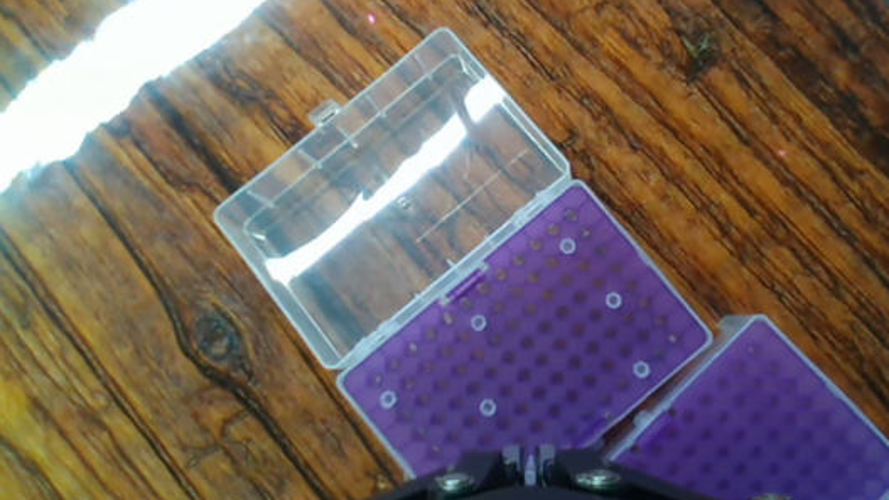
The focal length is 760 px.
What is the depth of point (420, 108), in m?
0.340
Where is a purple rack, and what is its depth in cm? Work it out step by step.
Position in the image: (547, 343)
Opposite edges: (402, 462), (646, 259)
Apparent size = √((646 - 402)² + (462 - 259)²) = 317 px
Actual size ≈ 12.1 cm
Depth = focal length × actual size / apparent size = 760 × 12.1 / 317 = 29.0 cm
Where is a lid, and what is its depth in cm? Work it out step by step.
Position in the image: (366, 220)
Opposite edges: (268, 290), (511, 98)
Apparent size = √((511 - 268)² + (290 - 98)²) = 310 px
Actual size ≈ 13.3 cm
Depth = focal length × actual size / apparent size = 760 × 13.3 / 310 = 32.6 cm
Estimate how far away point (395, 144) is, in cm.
33.9
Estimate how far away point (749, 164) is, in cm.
34.2
